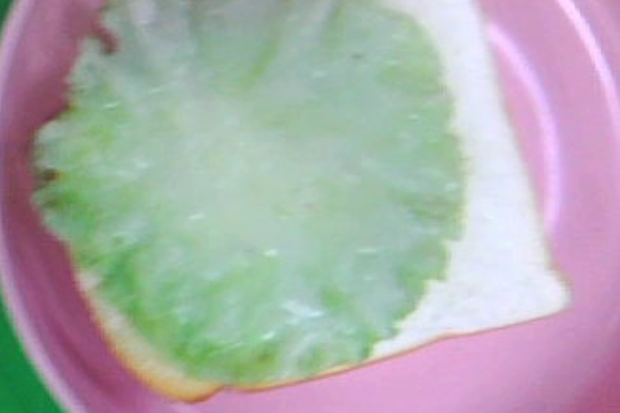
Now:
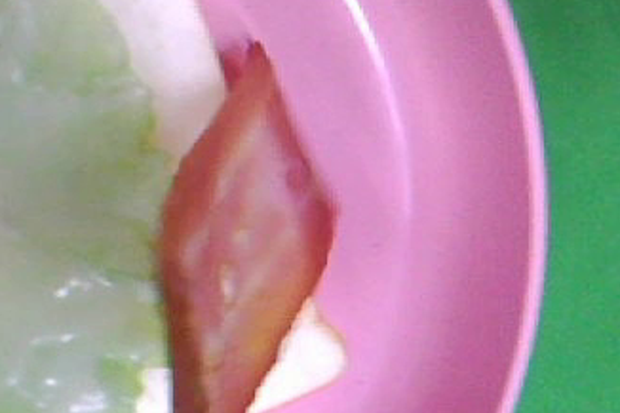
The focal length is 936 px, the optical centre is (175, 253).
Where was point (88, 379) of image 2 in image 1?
[389, 280]
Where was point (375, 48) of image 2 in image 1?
[609, 85]
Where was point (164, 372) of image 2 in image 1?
[438, 284]
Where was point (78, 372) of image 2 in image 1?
[383, 274]
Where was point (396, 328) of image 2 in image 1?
[603, 290]
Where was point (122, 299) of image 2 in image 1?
[418, 231]
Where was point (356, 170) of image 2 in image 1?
[585, 171]
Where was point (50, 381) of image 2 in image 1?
[365, 277]
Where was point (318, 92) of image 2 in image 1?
[563, 112]
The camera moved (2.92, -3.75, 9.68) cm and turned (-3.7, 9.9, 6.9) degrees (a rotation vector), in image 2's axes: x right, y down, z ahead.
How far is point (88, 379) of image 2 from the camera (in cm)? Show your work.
Match in image 1: (389, 280)
Lens distortion: small
With the camera's turn undone = (389, 280) rotated by (3.7, -9.9, -6.9) degrees = (222, 204)
Shift in y = 204 - 379 = -175 px
Pixels from centre = 204 - 253 = -49 px
Depth = (focal length * move down - pixels from centre * move ahead) / shift = (936 * (-3.75) - (-49) * 9.68) / (-175) = (-3510 - (-474.32)) / (-175) = -3035.68 / (-175) = 17.3 cm
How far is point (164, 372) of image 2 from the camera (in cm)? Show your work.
Match in image 1: (438, 284)
Lens distortion: small
With the camera's turn undone = (438, 284) rotated by (3.7, -9.9, -6.9) degrees = (269, 202)
Shift in y = 202 - 372 = -170 px
Pixels from centre = 202 - 253 = -51 px
Depth = (focal length * move down - pixels from centre * move ahead) / shift = (936 * (-3.75) - (-51) * 9.68) / (-170) = (-3510 - (-493.68)) / (-170) = -3016.32 / (-170) = 17.7 cm
